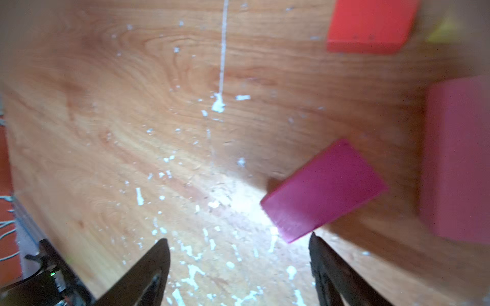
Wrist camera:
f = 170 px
<question>How far are you from the flat magenta rectangular block at pixel [323, 190]? Measure from the fingertips. Round it.</question>
<answer>5 cm</answer>
<question>Gripper needs to go left or right to reach the red rectangular block at pixel [371, 23]?</question>
<answer>right</answer>
<question>how far in front of the tool tip is the red rectangular block at pixel [371, 23], along the approach
Round it.</question>
<answer>3 cm</answer>
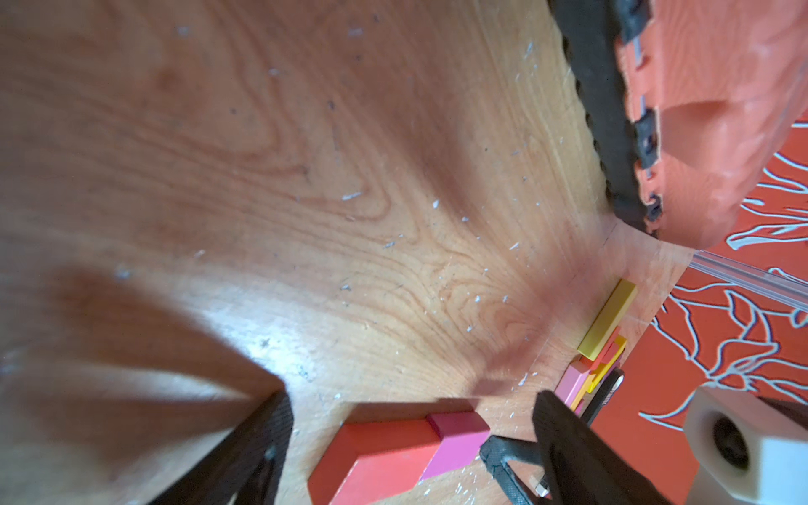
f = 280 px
<question>How far are you from the red block at pixel [384, 446]? Measure from the fingertips. Round it.</question>
<answer>4 cm</answer>
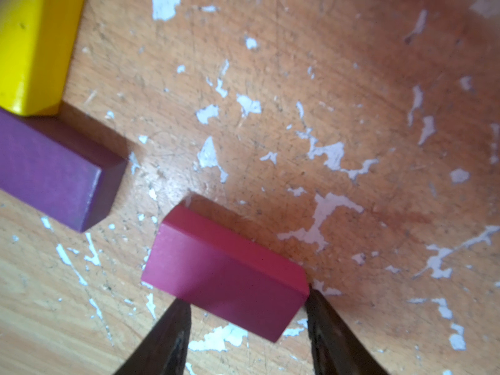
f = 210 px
<question>How far are you from the flat matte magenta block at pixel [224, 269]? Measure from the fingertips. Round it.</question>
<answer>3 cm</answer>
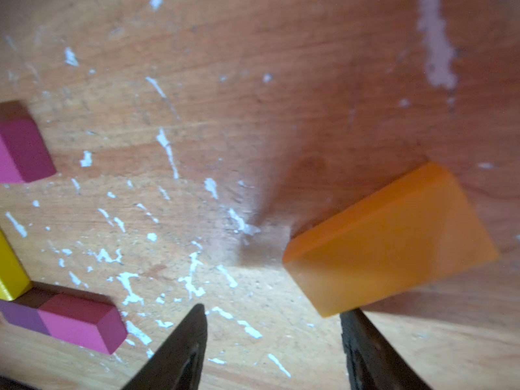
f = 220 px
<question>How far are you from the orange block? Measure from the fingertips. Round it.</question>
<answer>6 cm</answer>
